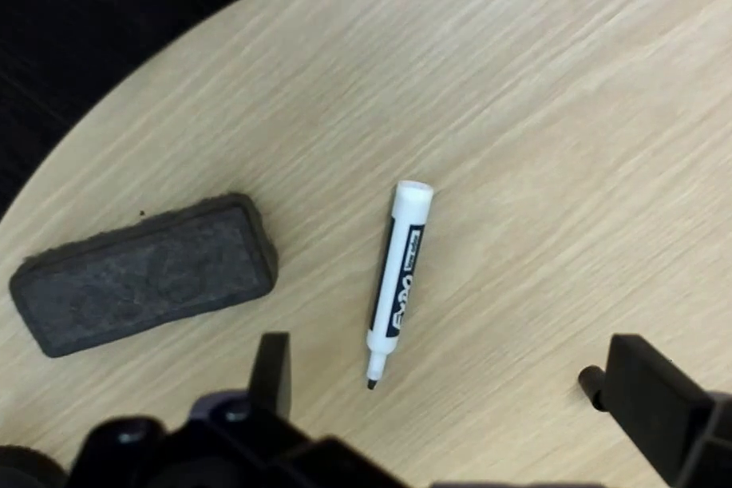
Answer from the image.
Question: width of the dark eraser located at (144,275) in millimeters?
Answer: About 51 mm

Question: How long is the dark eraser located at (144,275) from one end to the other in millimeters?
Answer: About 127 mm

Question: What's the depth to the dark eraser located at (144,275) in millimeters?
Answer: About 282 mm

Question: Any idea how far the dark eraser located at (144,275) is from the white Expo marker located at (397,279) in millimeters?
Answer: About 125 mm

